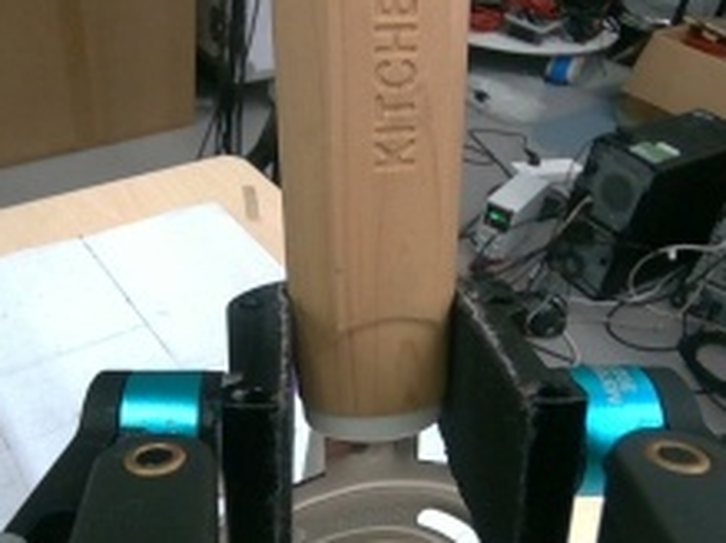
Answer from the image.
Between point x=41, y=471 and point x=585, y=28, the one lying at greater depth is point x=585, y=28.
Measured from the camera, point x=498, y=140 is 246cm away.
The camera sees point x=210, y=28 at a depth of 226cm.
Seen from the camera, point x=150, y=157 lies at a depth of 196cm.
